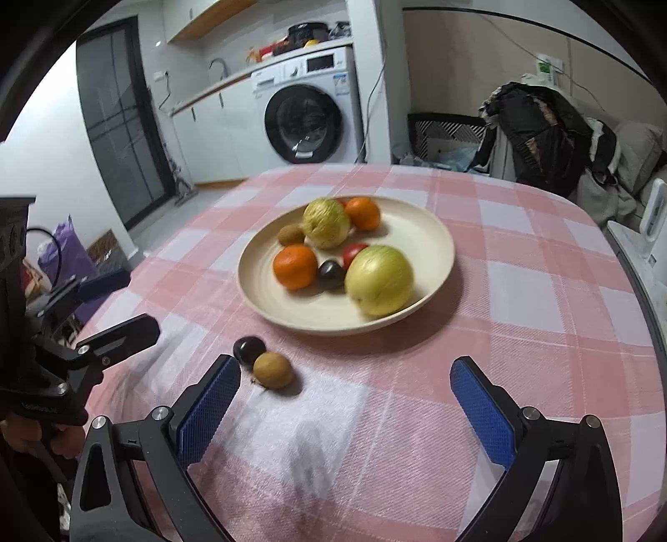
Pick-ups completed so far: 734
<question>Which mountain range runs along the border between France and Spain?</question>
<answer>The Pyrenees run along the border between France and Spain.</answer>
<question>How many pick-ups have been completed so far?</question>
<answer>734 pick-ups</answer>
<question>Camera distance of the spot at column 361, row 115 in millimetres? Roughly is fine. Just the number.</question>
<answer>1000</answer>
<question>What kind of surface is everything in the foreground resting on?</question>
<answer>A table with a pink-and-white checked cloth</answer>
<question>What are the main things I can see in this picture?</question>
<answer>Fruit, a plate, gripper jaws, a washing machine, a jacket</answer>
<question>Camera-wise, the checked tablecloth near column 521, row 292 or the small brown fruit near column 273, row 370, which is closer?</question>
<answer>small brown fruit</answer>
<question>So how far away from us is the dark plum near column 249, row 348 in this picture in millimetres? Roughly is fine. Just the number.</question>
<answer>160</answer>
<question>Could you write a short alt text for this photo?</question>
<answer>A gripper's jaws reach over a checked tablecloth toward a plate of assorted fruit.</answer>
